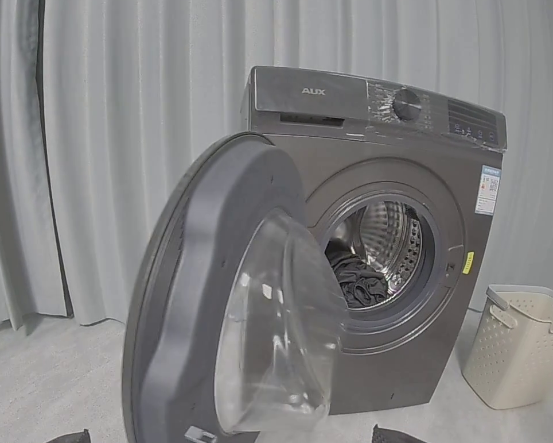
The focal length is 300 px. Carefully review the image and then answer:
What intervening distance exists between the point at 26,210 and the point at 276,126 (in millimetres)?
1002

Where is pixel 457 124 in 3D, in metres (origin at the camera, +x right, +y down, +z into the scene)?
(0.383, -0.214, 0.597)

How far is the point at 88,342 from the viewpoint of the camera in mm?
945

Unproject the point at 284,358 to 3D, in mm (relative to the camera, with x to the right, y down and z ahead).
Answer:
(10, 126, 259)

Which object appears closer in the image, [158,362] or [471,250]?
[158,362]

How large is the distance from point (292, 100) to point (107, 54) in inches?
30.45

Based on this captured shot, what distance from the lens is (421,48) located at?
43.92 inches

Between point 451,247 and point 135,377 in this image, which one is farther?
point 451,247

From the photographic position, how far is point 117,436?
1.844 ft

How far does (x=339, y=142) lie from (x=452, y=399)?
0.893 m

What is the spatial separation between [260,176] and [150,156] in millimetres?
872

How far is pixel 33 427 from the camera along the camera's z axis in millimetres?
514

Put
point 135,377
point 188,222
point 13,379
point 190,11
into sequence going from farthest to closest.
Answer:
point 190,11 → point 13,379 → point 188,222 → point 135,377

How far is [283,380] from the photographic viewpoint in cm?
25.4

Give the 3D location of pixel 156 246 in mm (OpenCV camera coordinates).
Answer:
(-79, 15, 186)

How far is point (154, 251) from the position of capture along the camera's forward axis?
185 mm

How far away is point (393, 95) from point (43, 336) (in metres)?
1.414

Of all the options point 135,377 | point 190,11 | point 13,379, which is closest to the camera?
point 135,377

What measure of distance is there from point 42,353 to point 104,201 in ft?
2.090

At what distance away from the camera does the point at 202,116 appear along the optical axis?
1036 mm

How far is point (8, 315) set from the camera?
812 mm

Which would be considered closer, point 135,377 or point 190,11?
point 135,377

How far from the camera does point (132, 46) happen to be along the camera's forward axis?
94.2 cm
